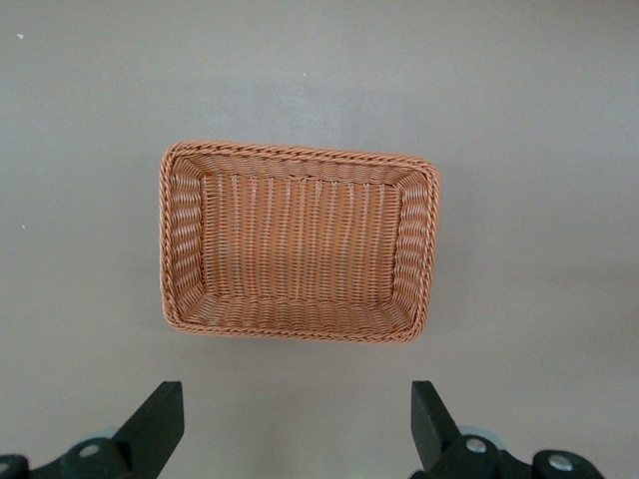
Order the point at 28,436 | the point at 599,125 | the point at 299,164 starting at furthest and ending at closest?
the point at 28,436 > the point at 599,125 > the point at 299,164

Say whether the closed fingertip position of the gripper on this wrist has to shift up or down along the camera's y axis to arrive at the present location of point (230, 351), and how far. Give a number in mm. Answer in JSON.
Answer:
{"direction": "down", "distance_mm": 95}

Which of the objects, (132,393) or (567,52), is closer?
(567,52)

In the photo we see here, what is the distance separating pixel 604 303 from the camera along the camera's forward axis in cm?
57.1

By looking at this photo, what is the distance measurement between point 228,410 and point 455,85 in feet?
1.849

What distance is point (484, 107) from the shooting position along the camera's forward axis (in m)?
0.519

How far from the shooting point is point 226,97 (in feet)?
1.656

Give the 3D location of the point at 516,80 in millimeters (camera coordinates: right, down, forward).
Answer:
(260, -219, 514)

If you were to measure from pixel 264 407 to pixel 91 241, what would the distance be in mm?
342

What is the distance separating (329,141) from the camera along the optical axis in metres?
0.519

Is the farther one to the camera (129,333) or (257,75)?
(129,333)

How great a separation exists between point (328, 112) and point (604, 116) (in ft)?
1.244

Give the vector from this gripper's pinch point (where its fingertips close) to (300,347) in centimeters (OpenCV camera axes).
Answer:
(-2.3, 8.9, 39.9)

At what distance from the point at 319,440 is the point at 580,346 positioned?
422mm

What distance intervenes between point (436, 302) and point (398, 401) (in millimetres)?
162

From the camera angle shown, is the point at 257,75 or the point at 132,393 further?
the point at 132,393

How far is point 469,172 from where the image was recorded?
20.97 inches

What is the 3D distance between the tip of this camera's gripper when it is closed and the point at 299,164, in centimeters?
35.8

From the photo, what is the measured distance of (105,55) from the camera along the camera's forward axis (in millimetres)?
491

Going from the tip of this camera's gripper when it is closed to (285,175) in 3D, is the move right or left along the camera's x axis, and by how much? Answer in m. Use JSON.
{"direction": "left", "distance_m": 0.040}

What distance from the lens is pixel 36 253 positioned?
1.736ft

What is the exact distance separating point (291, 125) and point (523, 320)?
17.30 inches

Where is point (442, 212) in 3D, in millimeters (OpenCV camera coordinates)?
(168, -44, 541)

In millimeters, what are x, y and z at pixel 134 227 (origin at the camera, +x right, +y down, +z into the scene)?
(-258, -23, 528)

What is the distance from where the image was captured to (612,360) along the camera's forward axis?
1.923 feet

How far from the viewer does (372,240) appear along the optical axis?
543 mm

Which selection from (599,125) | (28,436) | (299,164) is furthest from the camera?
(28,436)
